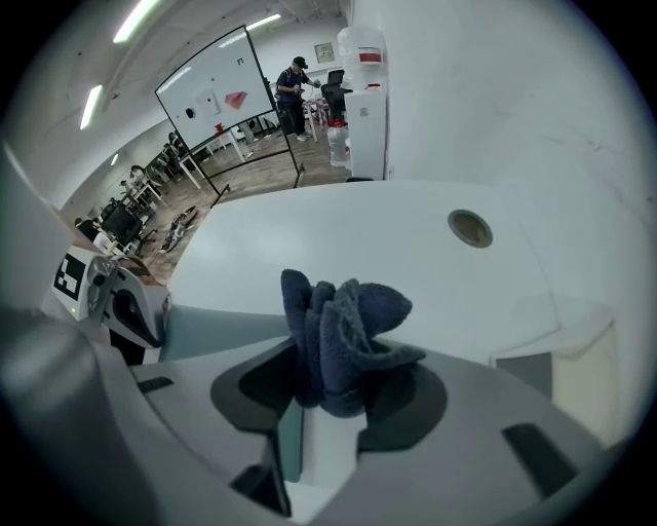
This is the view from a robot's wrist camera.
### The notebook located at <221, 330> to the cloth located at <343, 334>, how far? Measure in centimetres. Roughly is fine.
15 cm

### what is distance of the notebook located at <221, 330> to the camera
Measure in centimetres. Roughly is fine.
14 cm

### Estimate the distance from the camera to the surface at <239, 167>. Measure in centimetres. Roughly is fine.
232 cm

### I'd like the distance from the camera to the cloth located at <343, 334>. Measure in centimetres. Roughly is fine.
7 cm

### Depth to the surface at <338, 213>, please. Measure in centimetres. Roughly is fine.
21 cm

